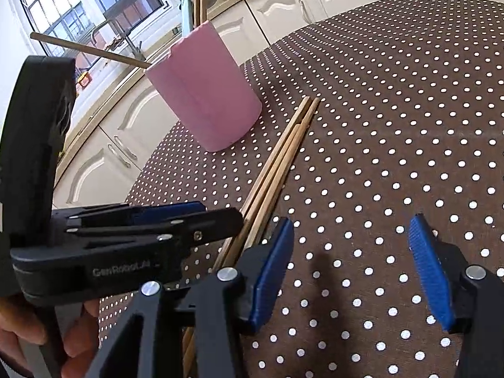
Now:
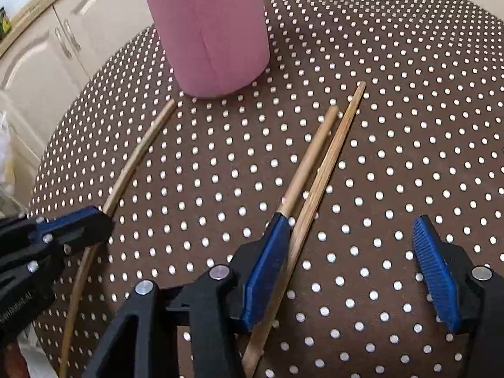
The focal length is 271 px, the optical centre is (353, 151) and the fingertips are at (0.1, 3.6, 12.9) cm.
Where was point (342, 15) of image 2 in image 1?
[323, 54]
